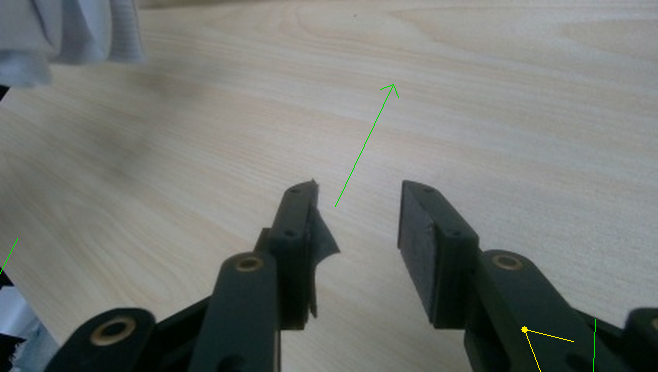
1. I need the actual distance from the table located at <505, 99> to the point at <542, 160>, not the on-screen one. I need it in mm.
roughly 32 mm
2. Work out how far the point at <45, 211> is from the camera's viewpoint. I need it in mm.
Around 261 mm.
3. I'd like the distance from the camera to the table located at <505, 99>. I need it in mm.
About 146 mm from the camera.
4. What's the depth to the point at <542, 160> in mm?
Somewhere near 132 mm.
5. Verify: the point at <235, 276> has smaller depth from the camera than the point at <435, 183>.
Yes.
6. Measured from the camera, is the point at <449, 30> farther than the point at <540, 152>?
Yes.
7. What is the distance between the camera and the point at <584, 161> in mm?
Maybe 126 mm.
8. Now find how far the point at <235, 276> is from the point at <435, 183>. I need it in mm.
approx 106 mm
